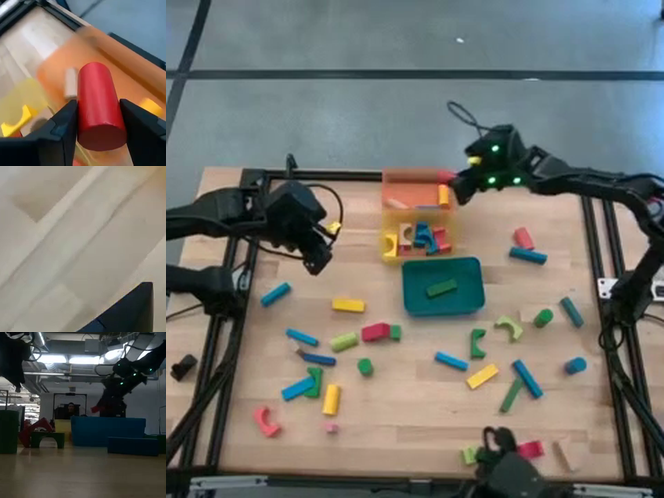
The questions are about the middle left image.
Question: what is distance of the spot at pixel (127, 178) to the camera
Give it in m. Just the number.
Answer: 0.287

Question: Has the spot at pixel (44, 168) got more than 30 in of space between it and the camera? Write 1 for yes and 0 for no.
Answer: 0

